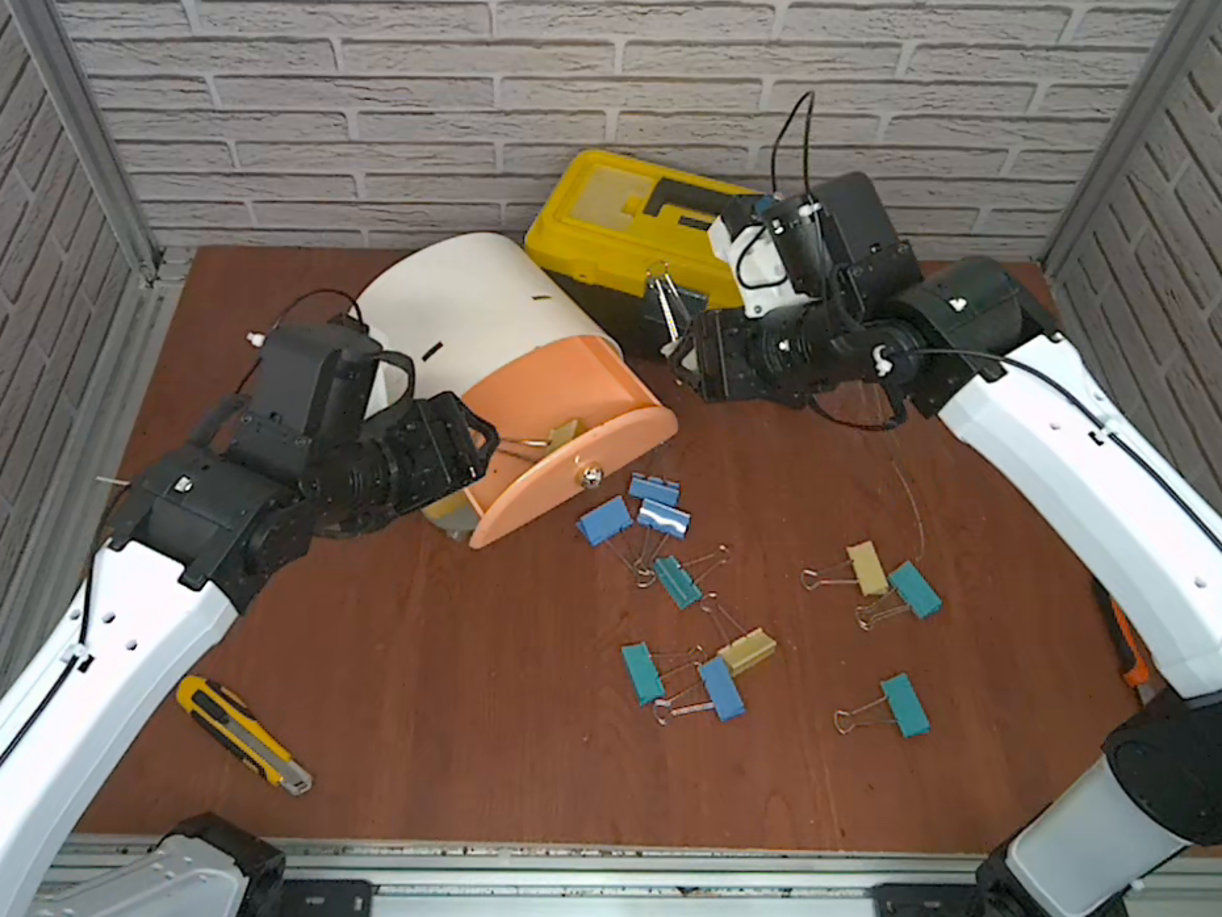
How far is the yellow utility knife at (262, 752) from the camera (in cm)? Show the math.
True span ~ 10.8 cm
Edge pixels: (219, 709), (305, 794)
Apparent span = sqrt((305 - 219)**2 + (794 - 709)**2) = 121 px
Focal length ~ 950 px
Distance = focal length * true span / apparent span = 950 * 10.8 / 121 = 84.8 cm
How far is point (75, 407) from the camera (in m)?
1.113
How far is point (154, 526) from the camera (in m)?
0.480
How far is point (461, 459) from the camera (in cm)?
64.2
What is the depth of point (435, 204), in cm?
120.9
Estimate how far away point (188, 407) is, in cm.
109.0
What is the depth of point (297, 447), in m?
0.527
